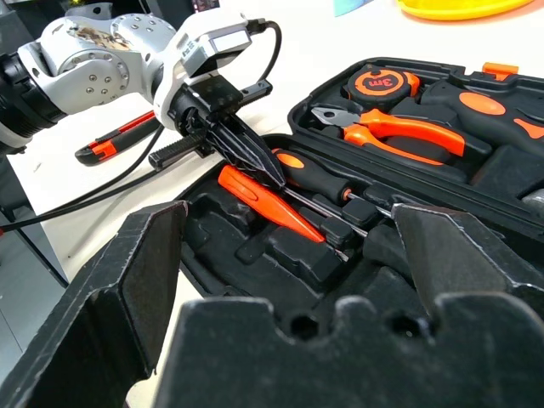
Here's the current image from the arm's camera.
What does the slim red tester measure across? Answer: 19 mm
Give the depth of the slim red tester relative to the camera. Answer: 242 mm
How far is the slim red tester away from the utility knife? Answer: 257 mm
